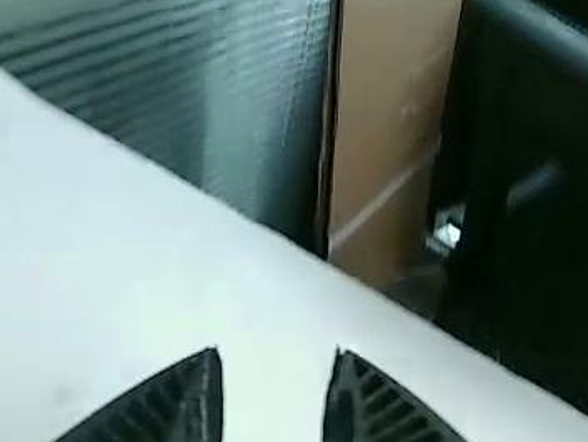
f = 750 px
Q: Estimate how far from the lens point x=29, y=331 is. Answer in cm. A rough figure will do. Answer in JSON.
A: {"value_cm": 47}
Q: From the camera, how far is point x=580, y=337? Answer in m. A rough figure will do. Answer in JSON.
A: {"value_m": 0.64}
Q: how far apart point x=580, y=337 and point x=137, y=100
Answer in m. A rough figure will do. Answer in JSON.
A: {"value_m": 0.61}
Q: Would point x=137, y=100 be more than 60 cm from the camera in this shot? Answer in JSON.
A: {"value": true}
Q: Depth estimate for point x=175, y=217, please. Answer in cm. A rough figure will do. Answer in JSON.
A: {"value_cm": 58}
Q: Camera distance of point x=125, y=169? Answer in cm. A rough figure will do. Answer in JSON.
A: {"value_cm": 62}
